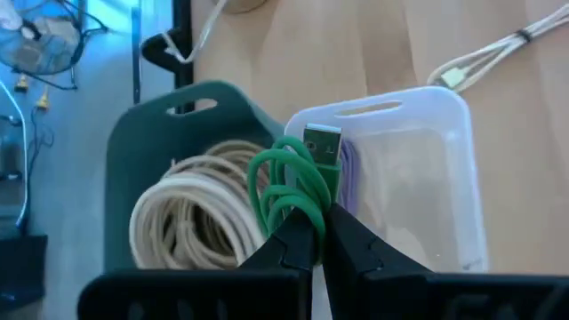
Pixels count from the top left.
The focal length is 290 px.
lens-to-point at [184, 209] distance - 31 cm
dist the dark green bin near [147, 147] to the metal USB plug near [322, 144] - 28 cm
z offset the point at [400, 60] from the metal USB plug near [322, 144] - 19 cm
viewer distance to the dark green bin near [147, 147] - 32 cm
